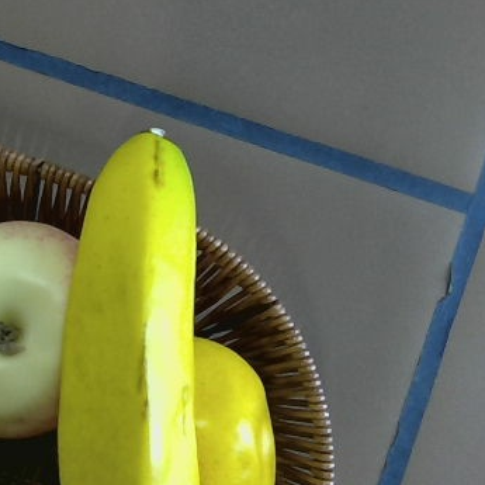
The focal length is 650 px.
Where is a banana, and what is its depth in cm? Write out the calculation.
Position in the image: (128, 467)
Edge pixels: (62, 361), (193, 354)
Size in pixels = √((193 - 62)² + (361 - 354)²) = 131 px
Actual size ≈ 4.1 cm
Depth = focal length · actual size / size in pixels = 650 · 4.1 / 131 = 20.3 cm
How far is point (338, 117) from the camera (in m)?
0.299
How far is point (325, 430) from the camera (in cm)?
25.3
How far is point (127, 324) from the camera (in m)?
0.196
